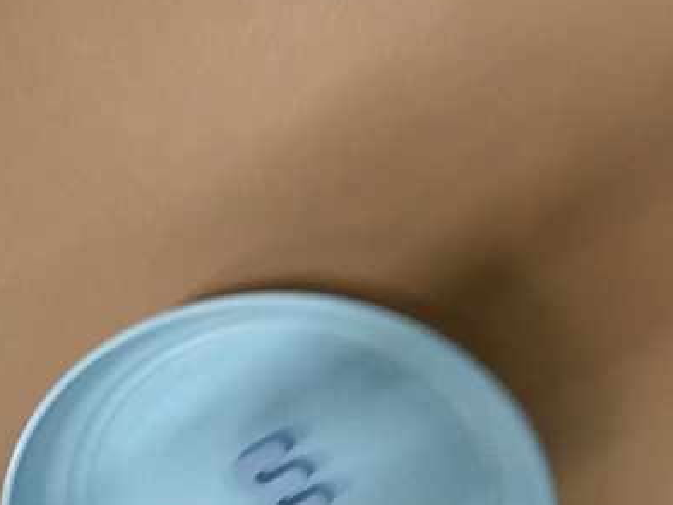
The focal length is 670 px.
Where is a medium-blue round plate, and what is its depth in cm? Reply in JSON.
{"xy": [88, 435], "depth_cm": 23.6}
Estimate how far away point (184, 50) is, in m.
0.213
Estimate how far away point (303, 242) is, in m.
0.234
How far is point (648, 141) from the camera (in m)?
0.233
